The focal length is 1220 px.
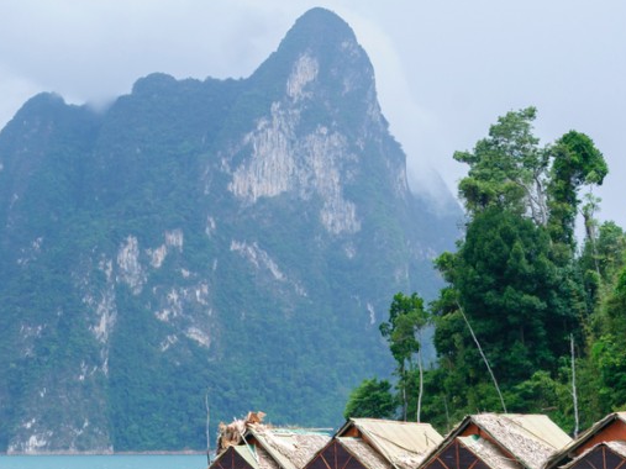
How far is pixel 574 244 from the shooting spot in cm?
7544

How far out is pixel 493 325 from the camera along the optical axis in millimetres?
70119

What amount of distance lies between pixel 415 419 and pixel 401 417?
273cm

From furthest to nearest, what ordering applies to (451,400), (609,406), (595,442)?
(451,400)
(609,406)
(595,442)

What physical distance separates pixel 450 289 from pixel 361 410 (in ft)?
31.0

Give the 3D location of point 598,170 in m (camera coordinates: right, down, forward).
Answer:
(16.96, -3.76, 74.19)

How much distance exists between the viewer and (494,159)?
77.0 metres

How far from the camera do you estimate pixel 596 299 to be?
70.7 metres

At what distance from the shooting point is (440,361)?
75556 mm

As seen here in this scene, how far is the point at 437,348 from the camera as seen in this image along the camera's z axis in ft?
246

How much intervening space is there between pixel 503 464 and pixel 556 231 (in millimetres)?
44851

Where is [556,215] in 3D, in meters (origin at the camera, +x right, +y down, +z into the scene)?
(14.79, -1.14, 75.57)

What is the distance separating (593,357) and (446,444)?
3375 centimetres

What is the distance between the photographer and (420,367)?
68428 mm

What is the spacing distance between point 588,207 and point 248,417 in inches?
1629

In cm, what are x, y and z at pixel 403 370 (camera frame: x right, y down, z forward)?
(562, 854, 7645)

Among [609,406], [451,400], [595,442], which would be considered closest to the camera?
[595,442]

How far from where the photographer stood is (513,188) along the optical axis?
73809 millimetres

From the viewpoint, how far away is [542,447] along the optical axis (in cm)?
3284

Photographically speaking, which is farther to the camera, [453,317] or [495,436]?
[453,317]

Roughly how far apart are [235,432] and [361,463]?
7.76 m

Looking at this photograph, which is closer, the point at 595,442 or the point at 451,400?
the point at 595,442

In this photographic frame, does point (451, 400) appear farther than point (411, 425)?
Yes
